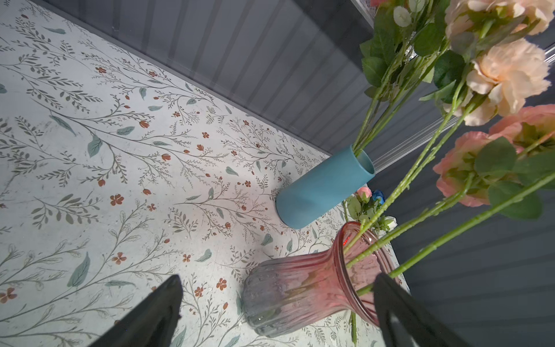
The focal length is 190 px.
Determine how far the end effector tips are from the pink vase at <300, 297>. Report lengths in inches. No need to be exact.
roughly 7 inches
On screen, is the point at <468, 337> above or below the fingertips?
In the photo, the point at <468, 337> is below the fingertips.
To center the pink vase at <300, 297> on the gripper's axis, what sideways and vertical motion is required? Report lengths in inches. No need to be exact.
You'd move 1 inch to the right and 6 inches down.
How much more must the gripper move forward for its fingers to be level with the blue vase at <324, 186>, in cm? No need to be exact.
26 centimeters.
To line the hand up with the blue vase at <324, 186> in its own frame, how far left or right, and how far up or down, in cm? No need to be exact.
Aligning the claw with the blue vase at <324, 186> in the gripper's frame takes 9 centimeters to the right and 10 centimeters down.
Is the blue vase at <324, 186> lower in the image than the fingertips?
No.
